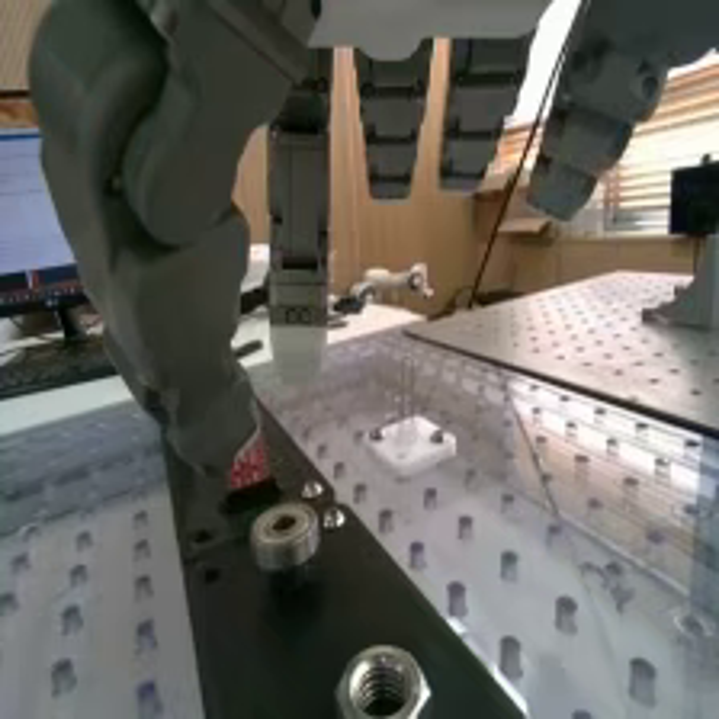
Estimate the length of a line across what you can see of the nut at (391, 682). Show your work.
Real size ≈ 1.8 cm
Edge pixels: (341, 682), (425, 682)
Size in the image = 425 − 341 = 84 px
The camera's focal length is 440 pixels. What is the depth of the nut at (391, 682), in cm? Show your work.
Depth = focal length × real size ÷ size in the image = 440 × 1.8 ÷ 84 = 9.4 cm
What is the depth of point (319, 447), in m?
0.261
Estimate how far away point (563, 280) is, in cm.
273.3
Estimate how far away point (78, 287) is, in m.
0.871
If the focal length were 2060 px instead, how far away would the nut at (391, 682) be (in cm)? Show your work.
Depth = focal length × real size ÷ size in the image = 2060 × 1.8 ÷ 84 = 44.1 cm
